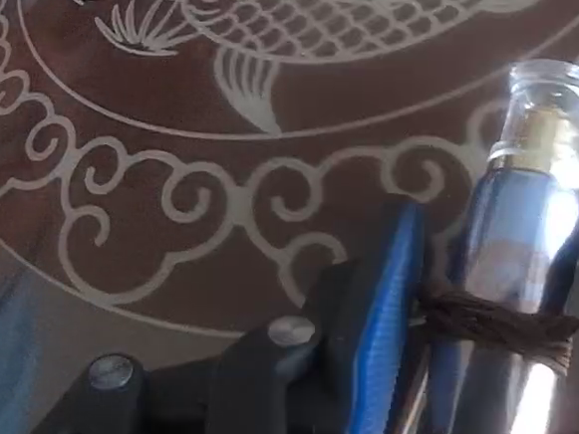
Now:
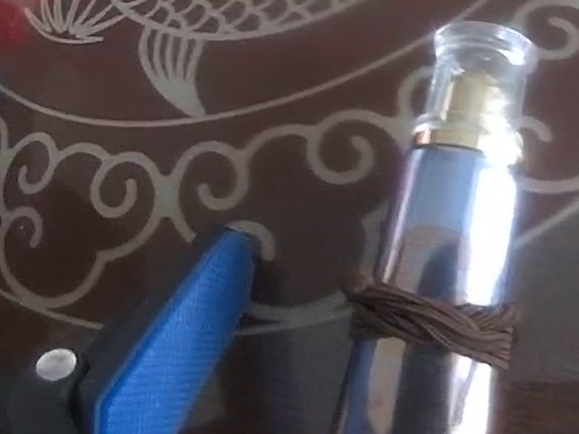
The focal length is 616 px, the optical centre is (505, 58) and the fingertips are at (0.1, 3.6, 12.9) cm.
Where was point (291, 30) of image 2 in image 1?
[366, 58]
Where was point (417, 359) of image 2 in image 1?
[486, 361]
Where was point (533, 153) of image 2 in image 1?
out of view
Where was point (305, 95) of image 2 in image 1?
[379, 119]
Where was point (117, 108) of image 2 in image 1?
[190, 119]
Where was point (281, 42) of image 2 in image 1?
[356, 69]
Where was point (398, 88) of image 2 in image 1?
[468, 118]
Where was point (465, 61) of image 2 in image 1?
[537, 96]
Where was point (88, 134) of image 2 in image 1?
[160, 142]
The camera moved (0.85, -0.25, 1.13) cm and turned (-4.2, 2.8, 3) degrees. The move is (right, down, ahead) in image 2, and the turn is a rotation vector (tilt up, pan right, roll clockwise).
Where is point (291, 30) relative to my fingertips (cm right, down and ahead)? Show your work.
Same point in image 1: (366, 58)
Lens distortion: too large to triangulate
Depth by eye ≈ 14.6 cm
Right of the camera ≈ -5.3 cm
Down from the camera ≈ -0.7 cm
From the fingertips = (right, down, depth) - fingertips = (-5.3, -0.7, 14.6) - (0.1, 3.6, 12.9) = (-5.4, -4.3, 1.7) cm
Between the fingers? no
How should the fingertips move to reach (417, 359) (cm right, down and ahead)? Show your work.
Same point in image 1: (486, 361)
Lens distortion: too large to triangulate
Depth by eye ≈ 8.3 cm
Right of the camera ≈ -1.3 cm
Down from the camera ≈ 4.5 cm
From the fingertips = (right, down, depth) - fingertips = (-1.3, 4.5, 8.3) - (0.1, 3.6, 12.9) = (-1.4, 0.9, -4.6) cm
Between the fingers? maybe
